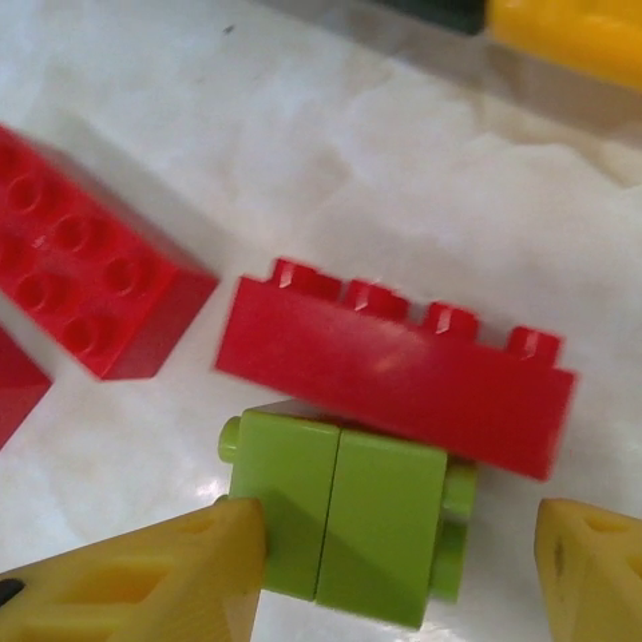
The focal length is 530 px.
Using top-left origin pixel coordinates, which of the yellow-green brick at 352,514 or the long red brick at 399,373 has the minimum vertical coordinate?
the long red brick
Ranked by vertical place in the image, with rank 1 nearest the top edge, which of the long red brick at 399,373 or the yellow-green brick at 352,514 has the higher-numbered rank?
the yellow-green brick
